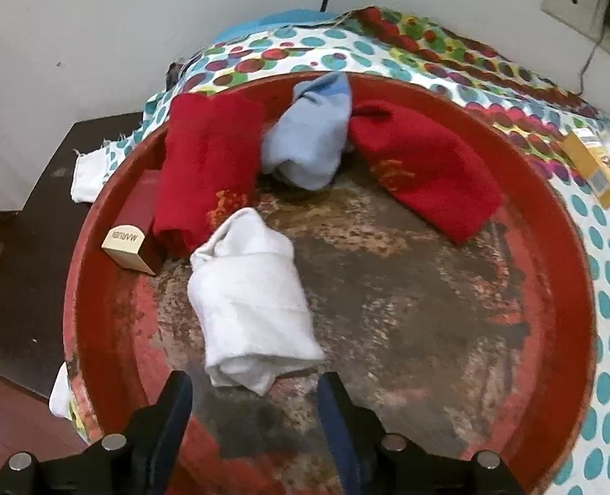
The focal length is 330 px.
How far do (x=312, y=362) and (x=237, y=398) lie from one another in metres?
0.050

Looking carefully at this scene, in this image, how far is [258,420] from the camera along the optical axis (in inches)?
5.88

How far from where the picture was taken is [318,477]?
0.445ft

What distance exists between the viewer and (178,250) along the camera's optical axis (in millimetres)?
180

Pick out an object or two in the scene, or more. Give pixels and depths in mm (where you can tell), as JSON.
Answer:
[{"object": "rolled white sock", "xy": [251, 304], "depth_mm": 129}, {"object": "small box", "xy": [128, 248], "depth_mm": 163}, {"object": "worn red tray", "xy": [576, 264]}]

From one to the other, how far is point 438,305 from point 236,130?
0.499 feet

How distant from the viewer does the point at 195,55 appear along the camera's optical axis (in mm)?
324

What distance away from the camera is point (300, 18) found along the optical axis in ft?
1.007

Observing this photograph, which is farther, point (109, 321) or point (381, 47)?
point (381, 47)

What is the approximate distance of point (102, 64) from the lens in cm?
41.2

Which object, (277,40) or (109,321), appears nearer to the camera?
(109,321)

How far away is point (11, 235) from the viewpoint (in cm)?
38.0

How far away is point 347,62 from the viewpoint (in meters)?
0.277

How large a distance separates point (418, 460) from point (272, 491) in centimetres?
10.4

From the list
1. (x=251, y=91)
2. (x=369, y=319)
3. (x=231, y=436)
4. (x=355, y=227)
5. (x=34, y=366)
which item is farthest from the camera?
(x=34, y=366)

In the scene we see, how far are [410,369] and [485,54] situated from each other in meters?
0.413

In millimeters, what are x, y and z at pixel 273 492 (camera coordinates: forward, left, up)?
(130, 11, -121)

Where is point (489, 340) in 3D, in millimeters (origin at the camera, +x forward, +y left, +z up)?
(173, -114, -51)
